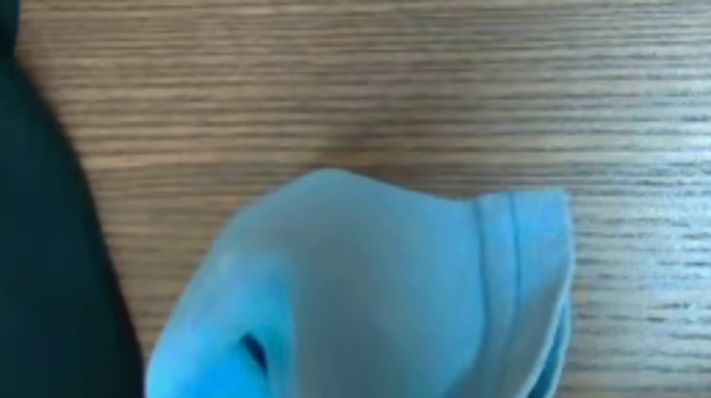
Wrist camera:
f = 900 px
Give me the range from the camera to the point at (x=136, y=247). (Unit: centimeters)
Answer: It's about 26.1 centimeters away.
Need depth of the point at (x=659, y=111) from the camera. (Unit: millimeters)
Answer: That's 233 millimeters.
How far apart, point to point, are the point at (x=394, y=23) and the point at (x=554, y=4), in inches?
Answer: That's roughly 1.7 inches.
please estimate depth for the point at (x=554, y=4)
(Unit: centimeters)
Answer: 24.0 centimeters, roughly.
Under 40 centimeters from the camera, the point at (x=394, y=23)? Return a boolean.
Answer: True
